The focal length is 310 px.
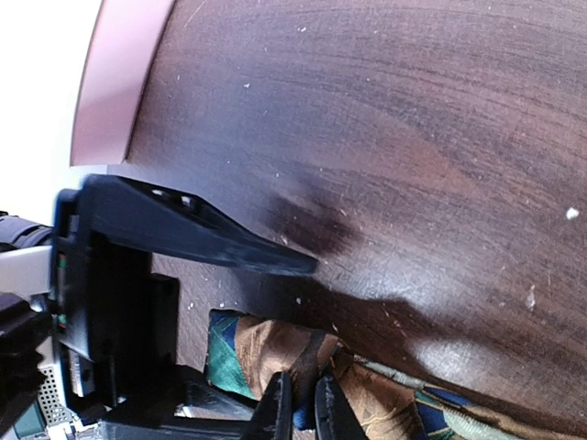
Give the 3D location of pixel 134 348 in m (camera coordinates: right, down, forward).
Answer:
(-0.074, 0.059, 0.120)

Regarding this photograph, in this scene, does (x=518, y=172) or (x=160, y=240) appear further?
(x=160, y=240)

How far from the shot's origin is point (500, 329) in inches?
2.85

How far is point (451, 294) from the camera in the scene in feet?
0.277

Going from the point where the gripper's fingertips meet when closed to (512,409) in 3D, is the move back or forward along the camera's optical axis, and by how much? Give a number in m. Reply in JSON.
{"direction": "back", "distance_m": 0.026}

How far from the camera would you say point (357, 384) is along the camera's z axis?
0.103 meters

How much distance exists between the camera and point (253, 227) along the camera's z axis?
158 mm

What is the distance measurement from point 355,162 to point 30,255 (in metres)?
0.140

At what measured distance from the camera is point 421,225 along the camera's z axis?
0.302ft

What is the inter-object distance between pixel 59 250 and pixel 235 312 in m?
0.079

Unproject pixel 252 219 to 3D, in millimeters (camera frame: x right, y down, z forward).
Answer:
(-23, 1, 158)

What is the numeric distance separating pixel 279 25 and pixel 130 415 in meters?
0.194

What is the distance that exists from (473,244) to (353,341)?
5.9 centimetres

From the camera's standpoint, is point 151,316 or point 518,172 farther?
point 151,316

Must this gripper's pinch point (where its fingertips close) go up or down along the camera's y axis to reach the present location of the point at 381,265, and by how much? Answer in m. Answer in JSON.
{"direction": "up", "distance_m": 0.038}

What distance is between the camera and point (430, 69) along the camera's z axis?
0.283ft

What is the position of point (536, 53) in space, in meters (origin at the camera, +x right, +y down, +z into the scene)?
(0.067, -0.046, 0.061)

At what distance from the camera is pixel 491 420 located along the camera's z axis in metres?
0.070

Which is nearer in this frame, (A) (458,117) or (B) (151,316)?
(A) (458,117)

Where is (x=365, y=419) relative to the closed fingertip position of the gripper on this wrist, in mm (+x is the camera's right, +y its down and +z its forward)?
(23, 19, 4)

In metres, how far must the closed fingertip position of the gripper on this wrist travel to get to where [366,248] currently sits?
0.052

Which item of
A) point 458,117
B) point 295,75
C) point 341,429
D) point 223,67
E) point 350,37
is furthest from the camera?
point 223,67

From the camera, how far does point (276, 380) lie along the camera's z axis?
83 mm

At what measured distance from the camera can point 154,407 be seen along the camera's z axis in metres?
0.104

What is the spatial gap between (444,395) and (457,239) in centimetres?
5.1

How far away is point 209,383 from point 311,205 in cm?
9.7

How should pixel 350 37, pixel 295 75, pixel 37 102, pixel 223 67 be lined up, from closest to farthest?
pixel 350 37 → pixel 295 75 → pixel 223 67 → pixel 37 102
